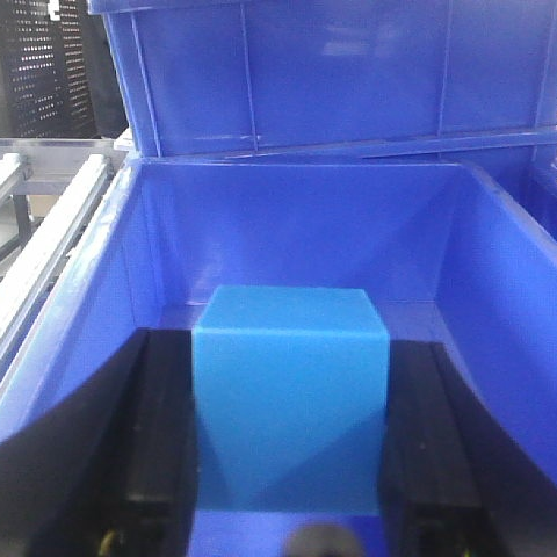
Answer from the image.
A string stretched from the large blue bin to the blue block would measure 19.4 in.
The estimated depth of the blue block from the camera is 4.0 in.
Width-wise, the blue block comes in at 1.3 in.
